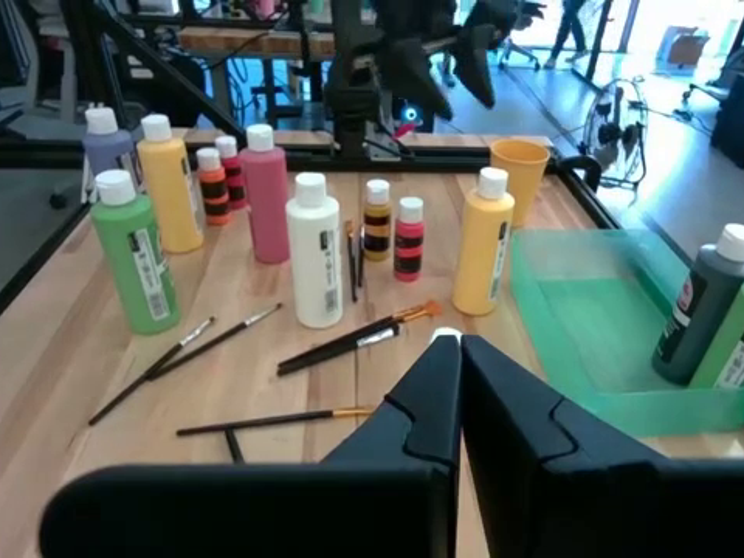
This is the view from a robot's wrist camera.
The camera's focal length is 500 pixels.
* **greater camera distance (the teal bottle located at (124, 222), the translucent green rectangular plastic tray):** The translucent green rectangular plastic tray.
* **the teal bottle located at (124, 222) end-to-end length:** 6 inches.
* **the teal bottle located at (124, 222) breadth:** 2 inches.
